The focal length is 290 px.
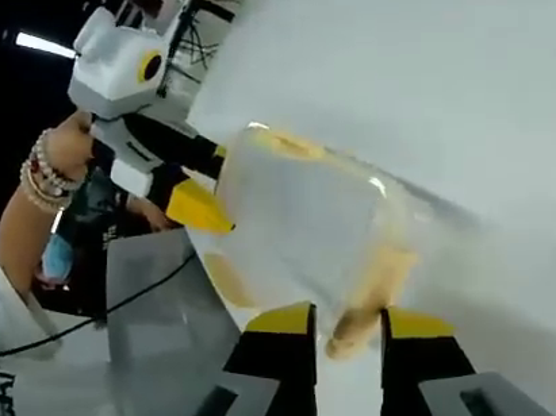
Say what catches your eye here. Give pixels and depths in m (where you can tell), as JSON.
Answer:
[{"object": "container", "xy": [300, 219]}, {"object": "yellow latch", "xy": [356, 327], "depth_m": 0.113}]

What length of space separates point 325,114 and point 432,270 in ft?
0.580

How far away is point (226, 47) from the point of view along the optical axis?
0.626 meters

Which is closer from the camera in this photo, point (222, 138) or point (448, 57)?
point (448, 57)

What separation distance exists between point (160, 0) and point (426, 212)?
0.941 m

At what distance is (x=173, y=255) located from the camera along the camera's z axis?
1.713 ft

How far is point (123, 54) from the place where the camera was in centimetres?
16.0

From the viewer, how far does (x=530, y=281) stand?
4.06 inches

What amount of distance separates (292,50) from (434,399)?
393 mm

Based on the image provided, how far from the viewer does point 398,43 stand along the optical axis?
201mm

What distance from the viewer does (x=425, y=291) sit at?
157 mm

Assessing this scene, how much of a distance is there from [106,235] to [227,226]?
0.965 meters

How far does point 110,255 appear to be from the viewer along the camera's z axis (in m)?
0.482

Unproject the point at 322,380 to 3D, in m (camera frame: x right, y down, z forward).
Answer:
(0.030, 0.150, 0.214)

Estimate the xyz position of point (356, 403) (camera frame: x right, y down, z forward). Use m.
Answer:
(0.051, 0.156, 0.182)

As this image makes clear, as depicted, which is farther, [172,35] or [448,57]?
[172,35]

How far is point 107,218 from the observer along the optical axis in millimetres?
1015

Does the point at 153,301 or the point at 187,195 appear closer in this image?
the point at 187,195
